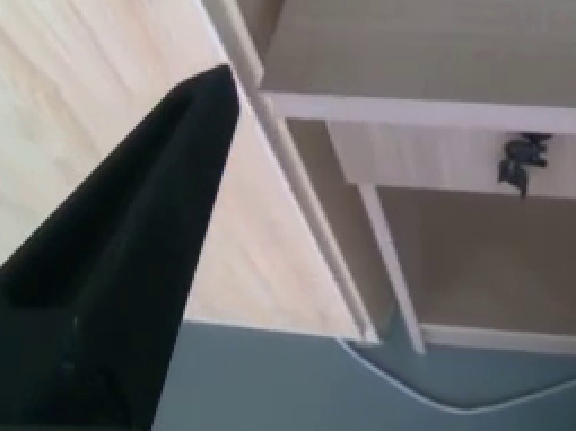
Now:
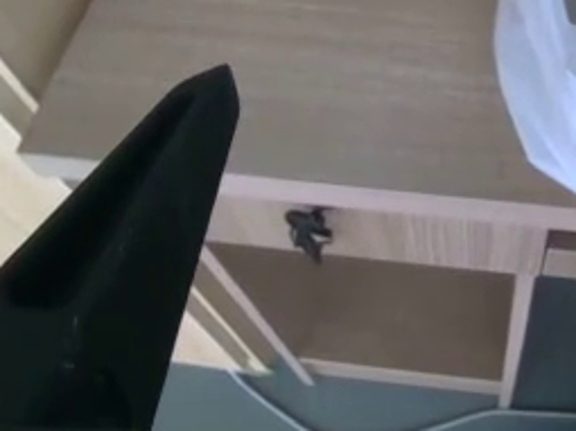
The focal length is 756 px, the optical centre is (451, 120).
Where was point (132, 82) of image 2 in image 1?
[356, 25]
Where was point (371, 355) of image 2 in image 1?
[489, 318]
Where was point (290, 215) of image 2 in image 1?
[510, 144]
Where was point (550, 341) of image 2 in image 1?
out of view
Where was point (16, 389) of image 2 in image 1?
on the gripper
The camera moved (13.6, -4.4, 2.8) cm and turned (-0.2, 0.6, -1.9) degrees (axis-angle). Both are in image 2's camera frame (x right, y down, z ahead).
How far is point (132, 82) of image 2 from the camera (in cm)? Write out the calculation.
In image 1: (356, 25)
Lens distortion: small
With the camera's turn undone = (356, 25) rotated by (0.2, -0.6, 1.9) degrees = (351, 19)
Parallax in x = 351 − 132 = 219 px
Pixels from centre = 351 − 451 = -100 px
Depth = (focal length × move right − pixels from centre × move ahead) ÷ parallax = (756 × 13.6 − (-100) × 2.8) ÷ 219 = (10281.6 − (-280)) ÷ 219 = 10561.6 ÷ 219 = 48.2 cm
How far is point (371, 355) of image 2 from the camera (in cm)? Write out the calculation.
In image 1: (489, 318)
Lens distortion: small
With the camera's turn undone = (489, 318) rotated by (0.2, -0.6, 1.9) degrees = (475, 316)
Parallax in x = 475 − 371 = 104 px
Pixels from centre = 475 − 451 = 24 px
Depth = (focal length × move right − pixels from centre × move ahead) ÷ parallax = (756 × 13.6 − 24 × 2.8) ÷ 104 = (10281.6 − 67.2) ÷ 104 = 10214.4 ÷ 104 = 98.2 cm
